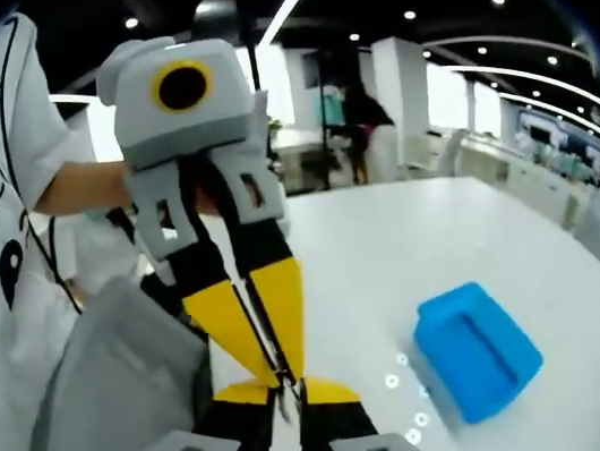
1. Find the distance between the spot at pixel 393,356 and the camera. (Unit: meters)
0.253 m
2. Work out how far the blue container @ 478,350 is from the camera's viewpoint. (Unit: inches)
8.9 in
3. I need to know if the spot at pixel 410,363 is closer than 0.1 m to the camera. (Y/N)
N
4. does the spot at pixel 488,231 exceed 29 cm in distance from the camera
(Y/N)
Y
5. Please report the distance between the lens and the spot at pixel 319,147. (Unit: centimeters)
196.8 cm
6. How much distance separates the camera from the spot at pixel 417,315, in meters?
0.306 m
